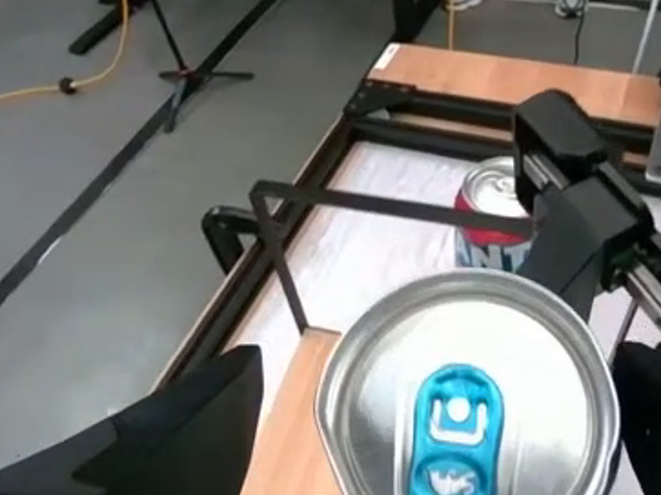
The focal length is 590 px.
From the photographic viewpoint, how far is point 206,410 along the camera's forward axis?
8.2cm

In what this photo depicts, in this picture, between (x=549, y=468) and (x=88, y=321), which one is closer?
(x=549, y=468)

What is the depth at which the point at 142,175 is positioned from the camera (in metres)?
1.879

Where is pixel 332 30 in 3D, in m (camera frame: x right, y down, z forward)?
(0.012, -0.817, 2.245)

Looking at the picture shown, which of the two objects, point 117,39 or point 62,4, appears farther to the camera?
point 62,4

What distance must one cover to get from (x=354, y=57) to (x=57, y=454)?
2.153 metres

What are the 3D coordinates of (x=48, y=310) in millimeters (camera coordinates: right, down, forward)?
(-738, 166, 1598)

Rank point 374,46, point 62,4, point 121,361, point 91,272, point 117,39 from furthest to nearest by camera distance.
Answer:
1. point 62,4
2. point 117,39
3. point 374,46
4. point 91,272
5. point 121,361

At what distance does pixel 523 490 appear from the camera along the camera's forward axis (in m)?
0.092

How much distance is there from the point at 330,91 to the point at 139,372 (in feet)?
3.589

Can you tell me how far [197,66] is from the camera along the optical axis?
2.231 meters

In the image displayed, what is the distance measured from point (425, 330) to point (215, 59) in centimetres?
227.7

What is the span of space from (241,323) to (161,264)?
3.987ft

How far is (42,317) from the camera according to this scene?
1587 millimetres

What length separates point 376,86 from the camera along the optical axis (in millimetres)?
628

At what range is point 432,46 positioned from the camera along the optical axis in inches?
79.93

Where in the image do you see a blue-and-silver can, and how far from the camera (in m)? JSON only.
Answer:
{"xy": [465, 423], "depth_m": 0.095}

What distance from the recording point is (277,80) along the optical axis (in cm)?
208.4
